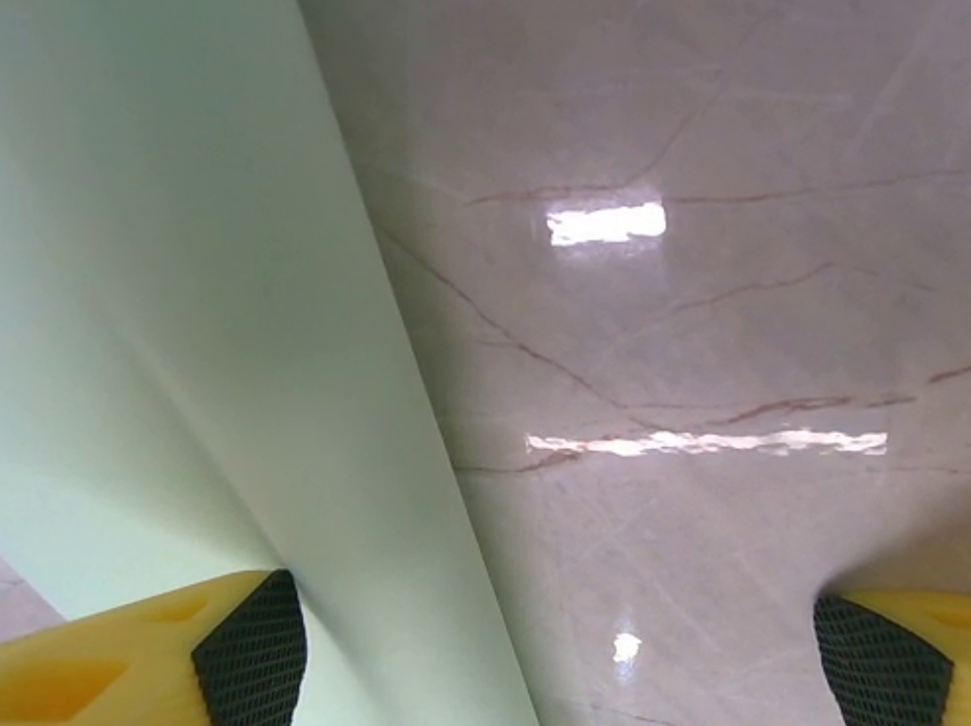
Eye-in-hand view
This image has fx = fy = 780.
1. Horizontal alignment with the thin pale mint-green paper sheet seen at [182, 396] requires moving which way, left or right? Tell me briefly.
Left, no doubt.
